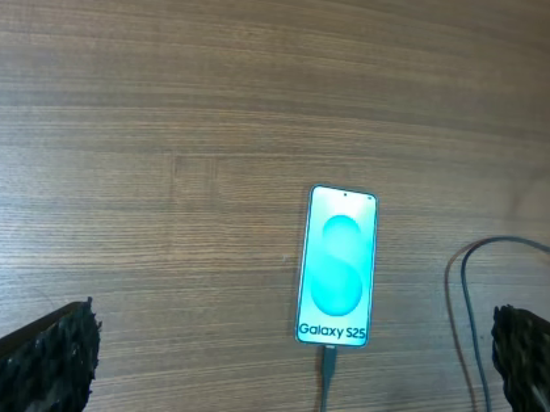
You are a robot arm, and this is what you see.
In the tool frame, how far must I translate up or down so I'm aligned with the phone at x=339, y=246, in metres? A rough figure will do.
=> 0.17 m down.
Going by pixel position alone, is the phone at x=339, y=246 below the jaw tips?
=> No.
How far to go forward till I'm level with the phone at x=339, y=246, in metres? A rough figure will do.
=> 0.27 m.
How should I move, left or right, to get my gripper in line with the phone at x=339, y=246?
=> Right.
